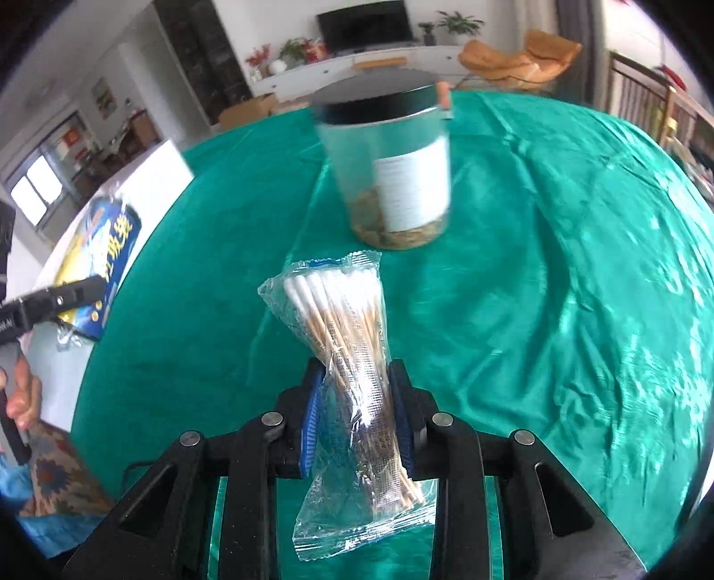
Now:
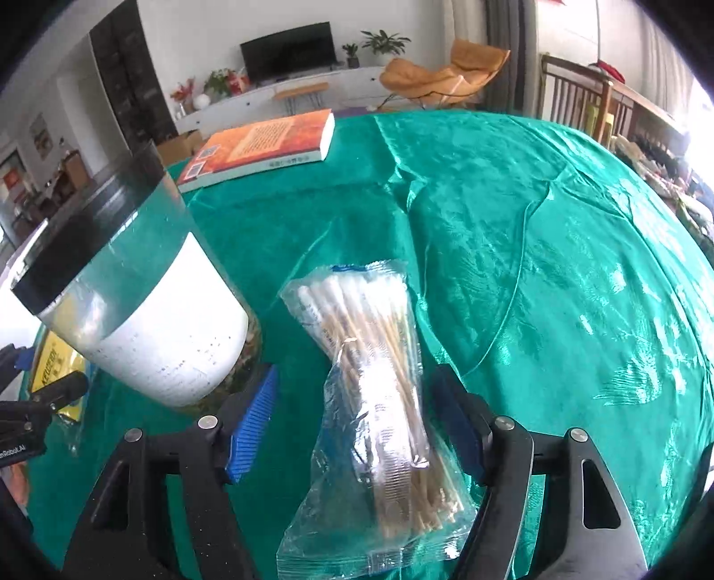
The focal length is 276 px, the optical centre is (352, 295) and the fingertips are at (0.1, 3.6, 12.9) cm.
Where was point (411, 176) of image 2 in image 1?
[518, 137]
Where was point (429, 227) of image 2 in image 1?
[539, 168]
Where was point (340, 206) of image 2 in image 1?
[477, 148]
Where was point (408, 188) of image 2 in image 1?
[518, 144]
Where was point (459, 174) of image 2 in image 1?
[549, 142]
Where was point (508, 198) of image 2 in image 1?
[583, 162]
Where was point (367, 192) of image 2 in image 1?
[493, 143]
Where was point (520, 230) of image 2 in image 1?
[590, 181]
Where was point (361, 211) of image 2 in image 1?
[492, 153]
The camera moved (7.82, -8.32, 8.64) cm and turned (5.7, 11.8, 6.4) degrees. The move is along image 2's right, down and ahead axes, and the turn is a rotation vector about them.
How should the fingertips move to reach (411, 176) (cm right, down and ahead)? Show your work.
Same point in image 1: (518, 137)
Lens distortion: too large to triangulate
Depth ≈ 23.7 cm
Right of the camera ≈ 5.5 cm
Down from the camera ≈ -11.2 cm
From the fingertips = (right, down, depth) - fingertips = (5.5, -11.2, 23.7) - (0.1, 3.6, 12.9) = (5.4, -14.8, 10.8) cm
Between the fingers? no
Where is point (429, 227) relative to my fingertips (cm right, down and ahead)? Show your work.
Same point in image 1: (539, 168)
Lens distortion: too large to triangulate
Depth ≈ 18.8 cm
Right of the camera ≈ 5.5 cm
Down from the camera ≈ -4.9 cm
From the fingertips = (right, down, depth) - fingertips = (5.5, -4.9, 18.8) - (0.1, 3.6, 12.9) = (5.4, -8.5, 5.9) cm
Between the fingers? no
